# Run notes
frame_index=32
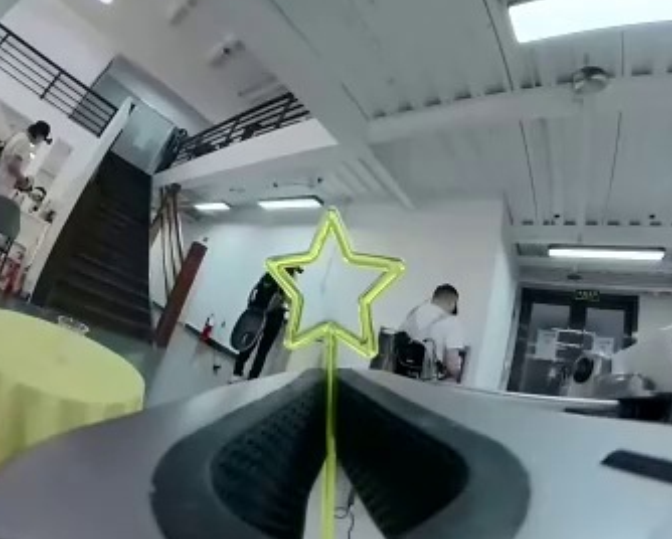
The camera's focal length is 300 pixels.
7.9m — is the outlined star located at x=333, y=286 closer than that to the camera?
yes
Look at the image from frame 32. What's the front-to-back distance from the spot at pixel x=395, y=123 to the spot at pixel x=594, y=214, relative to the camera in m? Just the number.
0.39
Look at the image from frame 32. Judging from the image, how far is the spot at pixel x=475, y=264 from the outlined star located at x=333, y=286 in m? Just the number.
1.58
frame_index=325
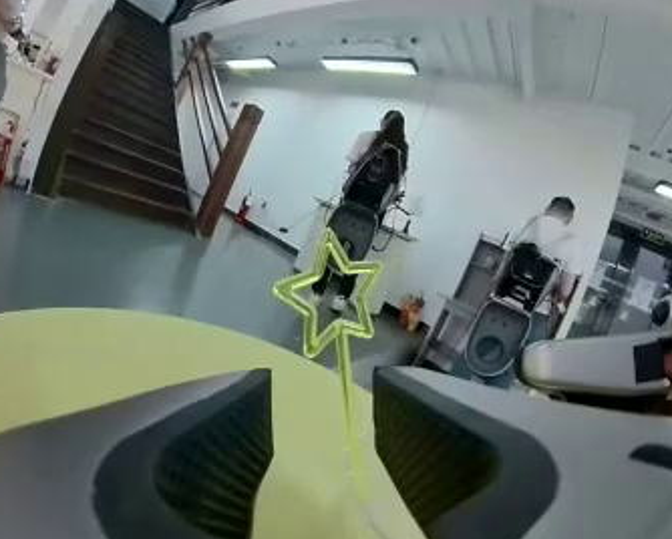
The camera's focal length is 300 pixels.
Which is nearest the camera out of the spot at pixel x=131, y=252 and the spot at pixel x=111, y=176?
spot at pixel x=131, y=252
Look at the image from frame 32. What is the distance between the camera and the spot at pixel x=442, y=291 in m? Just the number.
2.69
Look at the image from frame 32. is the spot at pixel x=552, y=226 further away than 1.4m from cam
yes
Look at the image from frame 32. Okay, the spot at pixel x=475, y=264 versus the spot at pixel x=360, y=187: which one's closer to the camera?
spot at pixel x=475, y=264
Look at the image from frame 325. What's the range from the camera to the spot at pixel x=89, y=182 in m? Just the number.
1.89
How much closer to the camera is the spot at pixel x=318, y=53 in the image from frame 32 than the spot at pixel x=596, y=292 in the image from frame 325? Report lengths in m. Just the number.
2.05
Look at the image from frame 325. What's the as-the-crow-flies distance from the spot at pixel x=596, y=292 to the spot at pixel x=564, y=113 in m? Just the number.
3.14
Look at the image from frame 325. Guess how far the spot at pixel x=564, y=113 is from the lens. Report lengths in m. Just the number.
2.09
